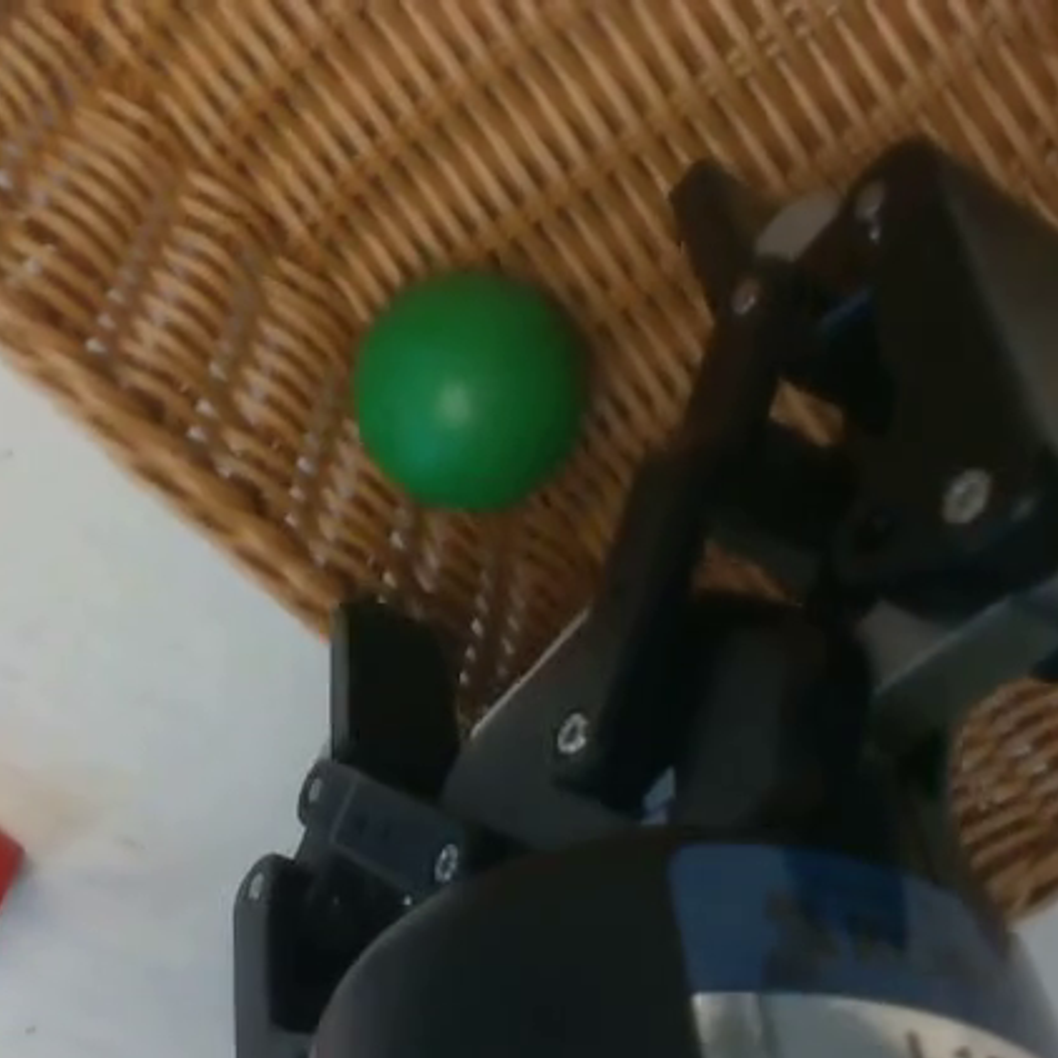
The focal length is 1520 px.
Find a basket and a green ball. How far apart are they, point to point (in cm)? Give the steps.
Basket: at (167, 199), depth ≈ 28.3 cm
Green ball: at (473, 363), depth ≈ 26.8 cm
Difference in the image plane ≈ 6.4 cm
Depth difference = 28.3 - 26.8 = 1.5 cm
Distance = √(difference in the image plane² + depth difference²) = √(6.4² + 1.5²) = 6.6 cm
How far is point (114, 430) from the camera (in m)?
0.269
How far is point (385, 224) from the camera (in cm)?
29.2
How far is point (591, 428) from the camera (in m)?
0.313
